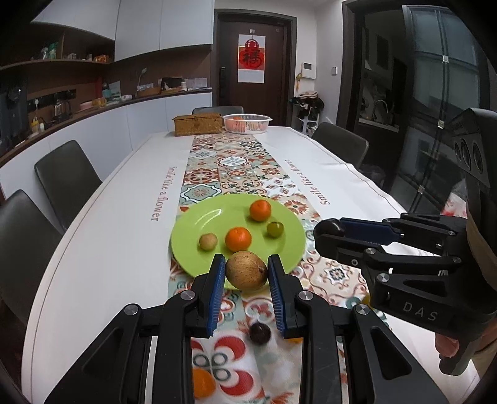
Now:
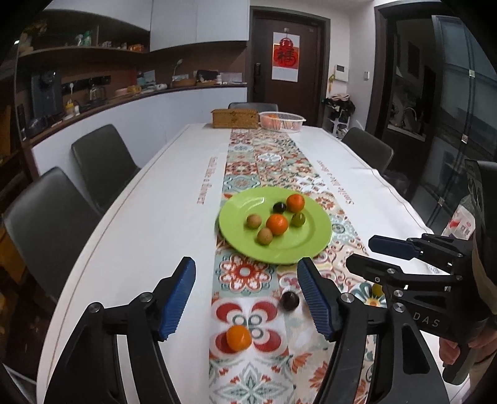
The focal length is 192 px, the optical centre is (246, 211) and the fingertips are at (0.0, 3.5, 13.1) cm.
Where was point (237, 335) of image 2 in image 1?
[197, 380]
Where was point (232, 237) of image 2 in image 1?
[185, 261]
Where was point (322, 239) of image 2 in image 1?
[295, 250]
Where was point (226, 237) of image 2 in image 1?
[178, 262]
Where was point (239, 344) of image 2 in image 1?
[200, 390]
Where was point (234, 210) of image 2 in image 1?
[187, 229]
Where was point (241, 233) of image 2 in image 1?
[195, 255]
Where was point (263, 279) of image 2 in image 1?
[226, 308]
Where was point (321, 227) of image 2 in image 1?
[292, 236]
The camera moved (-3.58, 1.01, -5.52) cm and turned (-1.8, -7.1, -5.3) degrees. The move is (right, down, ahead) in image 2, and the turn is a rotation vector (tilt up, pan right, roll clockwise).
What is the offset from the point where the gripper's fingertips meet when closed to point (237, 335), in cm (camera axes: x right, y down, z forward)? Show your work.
In image 1: (197, 380)
Lens distortion: too large to triangulate
Depth by eye ≈ 18.7 cm
Right of the camera ≈ -1.0 cm
Down from the camera ≈ 14.3 cm
Offset = (right, down, depth) - fingertips = (-1.0, 14.3, 18.7) - (0.0, 3.5, 13.1) = (-1.0, 10.8, 5.6) cm
Between the fingers? no
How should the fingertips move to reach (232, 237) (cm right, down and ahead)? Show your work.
In image 1: (185, 261)
Lens distortion: too large to triangulate
Depth by eye ≈ 32.5 cm
Right of the camera = (x - centre x) × depth / focal length = (232 - 246) × 32.5 / 192 = -2.4 cm
Down from the camera = (y - centre y) × depth / focal length = (237 - 211) × 32.5 / 192 = 4.4 cm
Offset = (right, down, depth) - fingertips = (-2.4, 4.4, 32.5) - (0.0, 3.5, 13.1) = (-2.4, 0.9, 19.4) cm
Between the fingers? no
